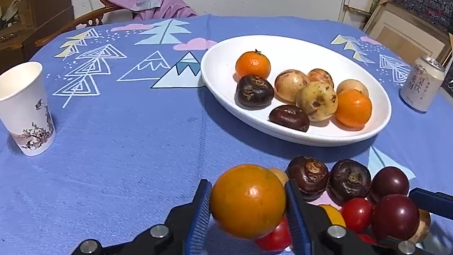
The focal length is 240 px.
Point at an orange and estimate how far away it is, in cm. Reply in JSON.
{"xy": [248, 201], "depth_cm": 10.1}
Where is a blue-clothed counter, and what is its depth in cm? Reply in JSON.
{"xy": [115, 183], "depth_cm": 18.5}
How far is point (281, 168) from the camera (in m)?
0.223
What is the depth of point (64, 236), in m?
0.135
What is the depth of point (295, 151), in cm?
24.3
